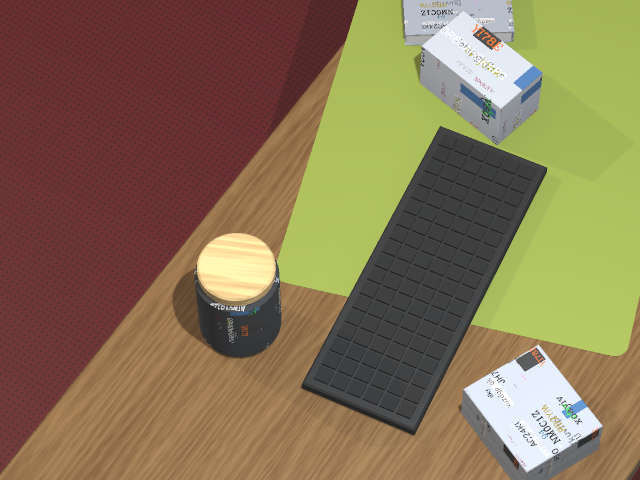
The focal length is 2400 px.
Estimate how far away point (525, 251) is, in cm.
261.2
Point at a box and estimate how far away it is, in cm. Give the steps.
Pixel: (480, 77)
Edges: (431, 37), (529, 116)
Size in the image = sqrt((529 - 431)**2 + (116 - 37)**2) = 126 px
Real size ~ 14.3 cm
Depth = focal length * real size / size in the image = 2400 * 14.3 / 126 = 272.4 cm
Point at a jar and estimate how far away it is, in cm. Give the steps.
Pixel: (238, 294)
Edges: (196, 296), (279, 293)
Size in the image = sqrt((279 - 196)**2 + (296 - 293)**2) = 83 px
Real size ~ 8.6 cm
Depth = focal length * real size / size in the image = 2400 * 8.6 / 83 = 248.7 cm
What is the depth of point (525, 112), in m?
2.681
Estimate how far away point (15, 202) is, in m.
3.669
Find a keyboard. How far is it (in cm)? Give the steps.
Pixel: (425, 280)
Edges: (373, 251), (479, 305)
Size in the image = sqrt((479 - 373)**2 + (305 - 251)**2) = 119 px
Real size ~ 13.1 cm
Depth = focal length * real size / size in the image = 2400 * 13.1 / 119 = 264.2 cm
